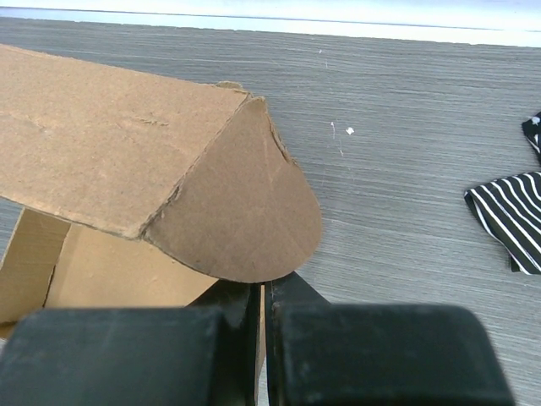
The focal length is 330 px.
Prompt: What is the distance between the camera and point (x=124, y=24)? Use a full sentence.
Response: The z-distance from the camera to point (x=124, y=24) is 411 millimetres.

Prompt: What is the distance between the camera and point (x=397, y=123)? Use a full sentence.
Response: The z-distance from the camera to point (x=397, y=123) is 332 millimetres.

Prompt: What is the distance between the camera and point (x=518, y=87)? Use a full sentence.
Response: The z-distance from the camera to point (x=518, y=87) is 316 millimetres.

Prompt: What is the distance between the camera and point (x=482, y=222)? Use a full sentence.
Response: The z-distance from the camera to point (x=482, y=222) is 297 millimetres.

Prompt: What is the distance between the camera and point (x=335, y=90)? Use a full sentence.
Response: The z-distance from the camera to point (x=335, y=90) is 349 millimetres.

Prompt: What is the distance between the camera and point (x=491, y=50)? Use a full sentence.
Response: The z-distance from the camera to point (x=491, y=50) is 327 millimetres.

